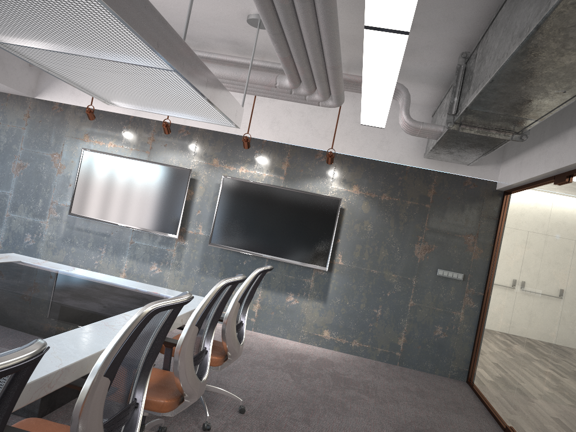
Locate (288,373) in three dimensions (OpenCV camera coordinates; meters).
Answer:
(0.00, 1.61, 5.08)

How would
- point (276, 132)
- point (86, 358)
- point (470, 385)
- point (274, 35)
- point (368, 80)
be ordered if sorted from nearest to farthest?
point (86, 358) < point (368, 80) < point (274, 35) < point (470, 385) < point (276, 132)

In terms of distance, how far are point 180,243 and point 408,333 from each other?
128 inches

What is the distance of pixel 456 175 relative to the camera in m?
6.36

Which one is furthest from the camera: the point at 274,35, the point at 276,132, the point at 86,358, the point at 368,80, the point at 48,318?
the point at 276,132

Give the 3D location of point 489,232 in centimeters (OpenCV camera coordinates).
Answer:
(254, 20, 627)

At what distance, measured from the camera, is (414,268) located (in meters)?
6.38

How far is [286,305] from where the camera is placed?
6.58 metres

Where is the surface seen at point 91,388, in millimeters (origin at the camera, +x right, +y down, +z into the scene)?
(-647, 569, 1642)

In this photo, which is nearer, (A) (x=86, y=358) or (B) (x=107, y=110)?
(A) (x=86, y=358)

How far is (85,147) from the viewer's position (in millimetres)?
7064

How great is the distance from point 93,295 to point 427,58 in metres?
3.70

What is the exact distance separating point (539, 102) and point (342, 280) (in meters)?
3.60

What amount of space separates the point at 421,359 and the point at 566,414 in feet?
9.13

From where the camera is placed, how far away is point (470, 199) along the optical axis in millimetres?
6321

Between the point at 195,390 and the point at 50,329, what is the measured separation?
0.81 meters

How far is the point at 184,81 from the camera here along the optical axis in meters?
3.43

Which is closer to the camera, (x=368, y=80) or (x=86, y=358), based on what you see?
(x=86, y=358)

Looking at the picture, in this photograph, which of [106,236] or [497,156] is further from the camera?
[106,236]

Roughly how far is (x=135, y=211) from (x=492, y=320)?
472 centimetres

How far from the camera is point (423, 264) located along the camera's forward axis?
6.36 m

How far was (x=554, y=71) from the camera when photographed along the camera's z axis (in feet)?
9.51

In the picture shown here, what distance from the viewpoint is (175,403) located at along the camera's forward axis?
2.70 metres
